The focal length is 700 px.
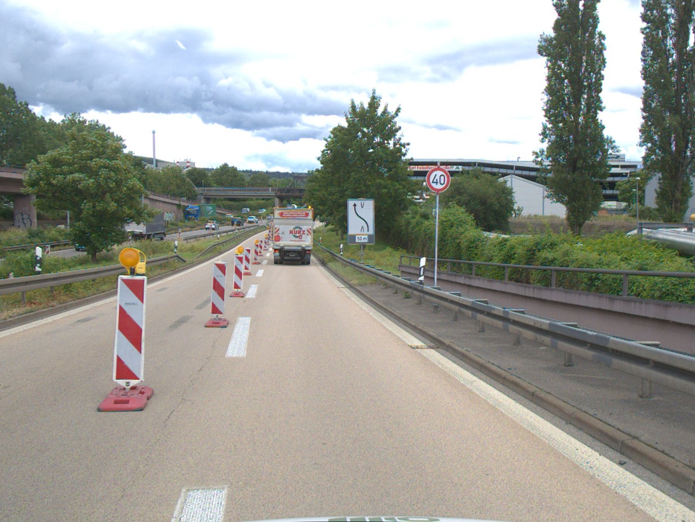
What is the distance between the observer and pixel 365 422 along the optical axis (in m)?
6.60

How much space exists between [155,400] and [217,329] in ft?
21.4

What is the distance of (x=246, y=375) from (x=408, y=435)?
3384 millimetres

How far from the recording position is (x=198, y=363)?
32.3ft

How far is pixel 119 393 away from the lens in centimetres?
720

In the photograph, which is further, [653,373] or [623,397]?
[623,397]

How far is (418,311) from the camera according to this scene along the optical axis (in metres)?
17.7

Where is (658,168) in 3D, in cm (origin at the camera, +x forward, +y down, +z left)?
(6260, -785, -2774)

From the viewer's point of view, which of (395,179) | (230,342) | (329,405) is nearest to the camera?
(329,405)

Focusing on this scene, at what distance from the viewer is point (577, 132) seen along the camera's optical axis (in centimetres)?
6276

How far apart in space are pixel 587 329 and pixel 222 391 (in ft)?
15.1

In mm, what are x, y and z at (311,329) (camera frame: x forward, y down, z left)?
(14435, 1339, 735)

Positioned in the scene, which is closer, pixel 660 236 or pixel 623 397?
pixel 623 397

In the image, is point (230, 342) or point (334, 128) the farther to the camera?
point (334, 128)

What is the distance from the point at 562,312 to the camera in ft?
38.5

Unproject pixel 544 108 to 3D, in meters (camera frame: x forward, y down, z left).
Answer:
(65.54, -13.60, -18.42)

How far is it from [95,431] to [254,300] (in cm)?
1531

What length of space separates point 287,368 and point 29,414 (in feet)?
11.8

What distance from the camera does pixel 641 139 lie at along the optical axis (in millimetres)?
66565

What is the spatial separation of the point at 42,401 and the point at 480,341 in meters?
7.02

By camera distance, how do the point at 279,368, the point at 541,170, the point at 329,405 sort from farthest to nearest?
the point at 541,170, the point at 279,368, the point at 329,405

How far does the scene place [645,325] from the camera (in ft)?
29.6

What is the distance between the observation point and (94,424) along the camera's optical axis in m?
6.41
